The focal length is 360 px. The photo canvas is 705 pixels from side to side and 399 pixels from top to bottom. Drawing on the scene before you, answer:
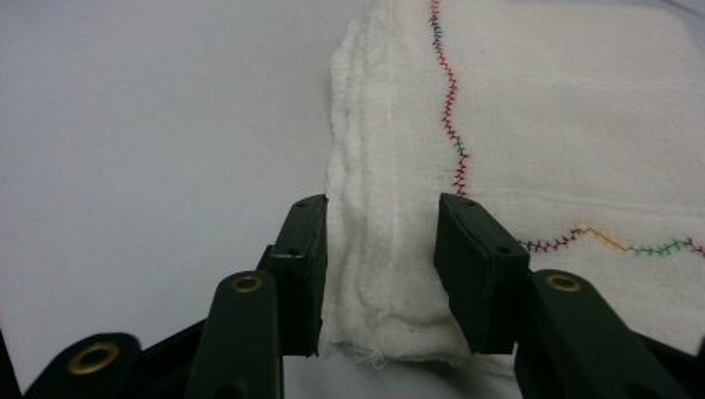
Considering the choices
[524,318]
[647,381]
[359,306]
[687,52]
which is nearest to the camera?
[647,381]

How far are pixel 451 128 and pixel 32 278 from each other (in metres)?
0.15

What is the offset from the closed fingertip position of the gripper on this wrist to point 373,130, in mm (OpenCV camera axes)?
(-2, -30, 10)

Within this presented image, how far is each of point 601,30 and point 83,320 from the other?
23.7 centimetres

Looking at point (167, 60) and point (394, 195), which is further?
point (167, 60)

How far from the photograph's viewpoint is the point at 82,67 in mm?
175

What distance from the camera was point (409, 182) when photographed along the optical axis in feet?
0.36

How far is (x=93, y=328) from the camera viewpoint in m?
0.11

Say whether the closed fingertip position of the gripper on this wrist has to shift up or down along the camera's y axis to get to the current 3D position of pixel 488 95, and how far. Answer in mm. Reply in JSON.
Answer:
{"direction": "up", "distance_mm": 45}

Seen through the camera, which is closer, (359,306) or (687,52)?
(359,306)

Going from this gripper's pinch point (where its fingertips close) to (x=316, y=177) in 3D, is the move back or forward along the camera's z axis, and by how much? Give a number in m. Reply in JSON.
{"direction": "forward", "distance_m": 0.019}

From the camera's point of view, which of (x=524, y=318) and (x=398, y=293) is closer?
(x=524, y=318)

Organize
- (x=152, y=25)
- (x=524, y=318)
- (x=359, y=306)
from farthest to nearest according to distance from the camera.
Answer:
(x=152, y=25), (x=359, y=306), (x=524, y=318)

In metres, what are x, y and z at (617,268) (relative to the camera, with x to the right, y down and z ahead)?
(0.072, 0.019, 0.096)

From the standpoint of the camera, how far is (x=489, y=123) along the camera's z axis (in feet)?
0.41

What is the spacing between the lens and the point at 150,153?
14.6 centimetres

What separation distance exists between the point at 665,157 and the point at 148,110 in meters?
0.20

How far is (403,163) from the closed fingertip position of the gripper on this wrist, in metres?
0.02

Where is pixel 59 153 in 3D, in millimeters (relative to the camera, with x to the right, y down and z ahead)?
(-122, -19, 150)

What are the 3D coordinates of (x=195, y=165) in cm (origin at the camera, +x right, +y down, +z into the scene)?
(-6.1, -1.3, 14.2)

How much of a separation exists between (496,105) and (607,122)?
3.9 centimetres

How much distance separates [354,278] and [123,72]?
15.7 centimetres

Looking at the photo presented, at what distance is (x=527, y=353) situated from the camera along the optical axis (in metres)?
0.07

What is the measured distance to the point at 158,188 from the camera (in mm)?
138

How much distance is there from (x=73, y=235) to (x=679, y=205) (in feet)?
0.65

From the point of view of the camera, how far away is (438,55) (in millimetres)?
144

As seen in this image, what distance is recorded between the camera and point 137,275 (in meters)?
0.12
